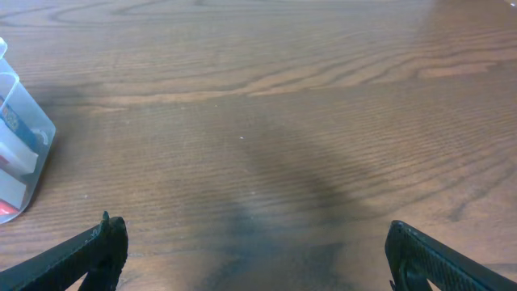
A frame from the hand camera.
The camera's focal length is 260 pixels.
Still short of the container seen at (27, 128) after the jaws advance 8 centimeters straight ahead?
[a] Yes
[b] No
a
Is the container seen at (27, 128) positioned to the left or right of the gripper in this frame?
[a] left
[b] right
a
